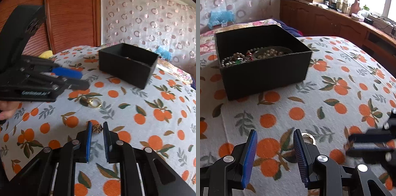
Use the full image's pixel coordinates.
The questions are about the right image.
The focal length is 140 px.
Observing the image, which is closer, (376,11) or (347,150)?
(347,150)

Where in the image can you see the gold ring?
(308, 138)

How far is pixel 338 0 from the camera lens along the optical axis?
142.8cm

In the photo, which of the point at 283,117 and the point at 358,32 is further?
the point at 358,32

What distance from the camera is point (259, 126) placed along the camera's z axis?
0.508ft

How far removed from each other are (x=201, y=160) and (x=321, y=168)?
4.95 inches

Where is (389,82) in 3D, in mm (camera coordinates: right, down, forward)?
(246, -40, 299)

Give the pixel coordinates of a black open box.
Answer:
(263, 60)

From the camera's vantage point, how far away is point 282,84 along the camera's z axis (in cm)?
20.3

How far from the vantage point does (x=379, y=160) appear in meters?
0.110

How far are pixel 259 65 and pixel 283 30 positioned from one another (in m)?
0.120

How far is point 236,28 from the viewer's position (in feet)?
3.526

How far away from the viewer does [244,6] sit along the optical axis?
5.055 ft

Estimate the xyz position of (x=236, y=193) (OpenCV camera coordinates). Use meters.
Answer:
(-0.056, 0.094, 0.097)

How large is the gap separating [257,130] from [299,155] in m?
0.077

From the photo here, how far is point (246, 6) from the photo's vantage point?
1.559m

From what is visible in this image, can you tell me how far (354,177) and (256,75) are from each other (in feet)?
0.492

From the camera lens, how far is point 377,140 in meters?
0.134

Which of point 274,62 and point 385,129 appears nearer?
point 385,129
